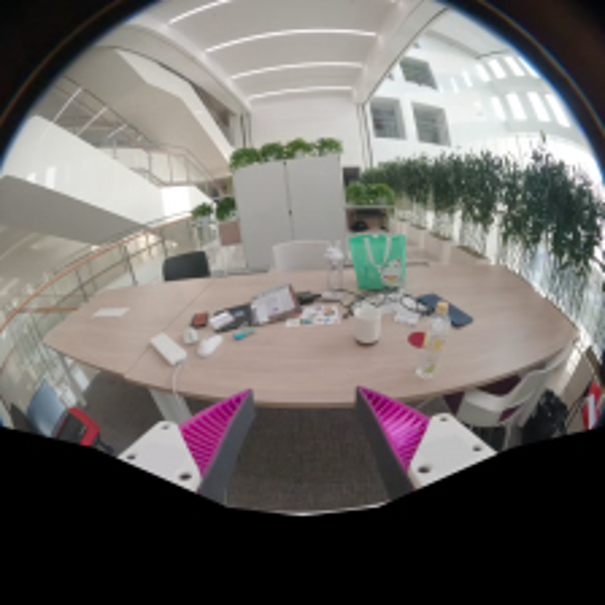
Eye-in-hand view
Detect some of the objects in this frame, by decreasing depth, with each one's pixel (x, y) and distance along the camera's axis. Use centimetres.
- white cabinet: [303, 198]; 308.1 cm
- black chair: [185, 266]; 186.4 cm
- white chair: [295, 255]; 152.0 cm
- clear plastic bottle: [333, 255]; 104.0 cm
- green tote bag: [379, 260]; 103.5 cm
- white paper sheet: [314, 314]; 96.4 cm
- dark blue notebook: [430, 301]; 94.3 cm
- white power strip: [163, 344]; 79.8 cm
- white computer mouse: [206, 347]; 78.1 cm
- red round coaster: [417, 338]; 73.4 cm
- white cup: [365, 320]; 69.6 cm
- clear plastic bottle: [438, 330]; 50.4 cm

